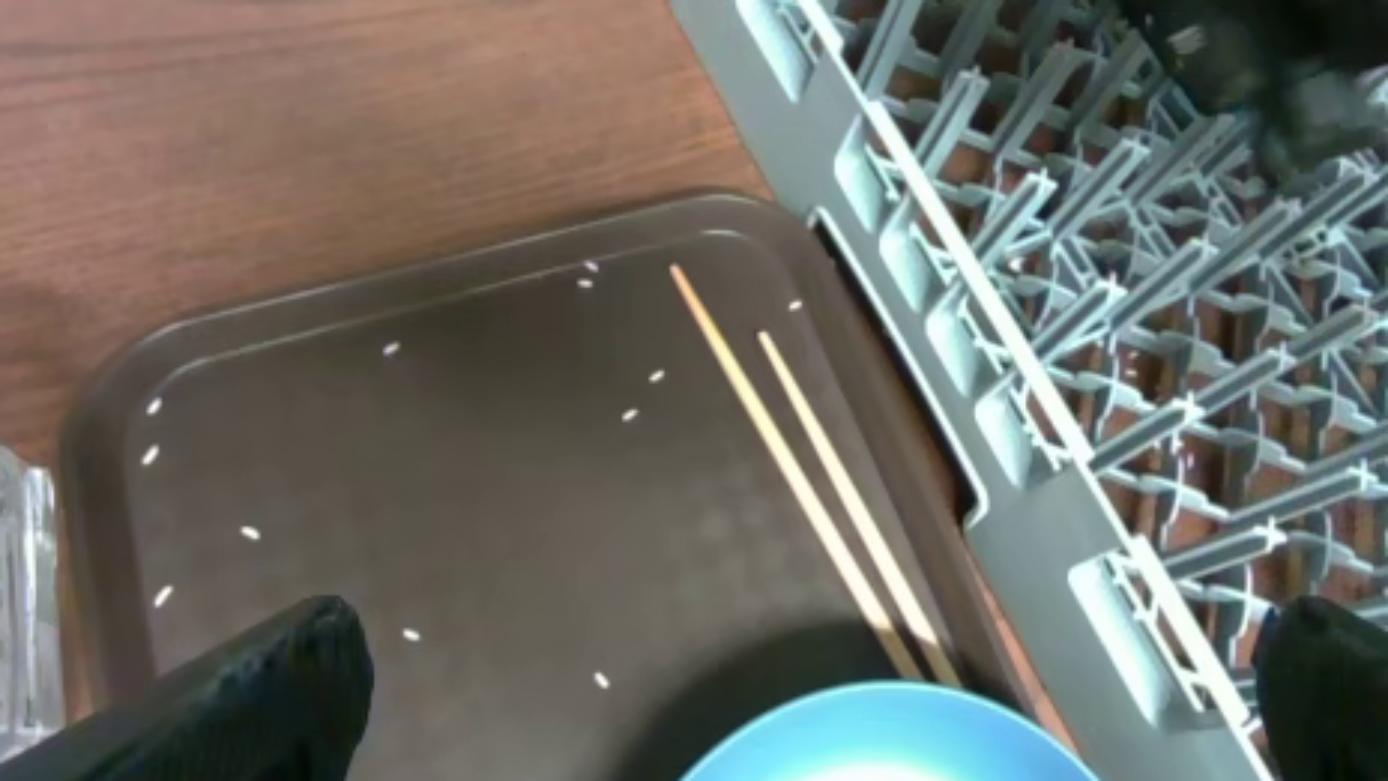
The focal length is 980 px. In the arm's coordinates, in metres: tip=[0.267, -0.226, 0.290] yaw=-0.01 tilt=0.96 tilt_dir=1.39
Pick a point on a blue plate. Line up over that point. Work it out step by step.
Blue plate: at (883, 764)
Where the gripper would land: (612, 762)
Error right in the picture ≈ 0.094 m
Error up in the picture ≈ 0.001 m
Picture right, in the arm's axes = (cos(yaw), sin(yaw)) = (cos(-0.01), sin(-0.01)) = (1.000, -0.010)
Picture up, in the arm's axes = (-sin(yaw), cos(yaw)) = (0.010, 1.000)
Move = error right × picture right + error up × picture up = 0.094 × (1.000, -0.010) + 0.001 × (0.010, 1.000) = (0.094, 0.000) m
Goal = tip + move = (0.267, -0.226) + (0.094, 0.000) = (0.361, -0.226) m
Length of the move = √(0.094² + 0.000²) = 0.094 m
Already lined up (within 0.02 m)? 0.094 ≥ 0.02, so no
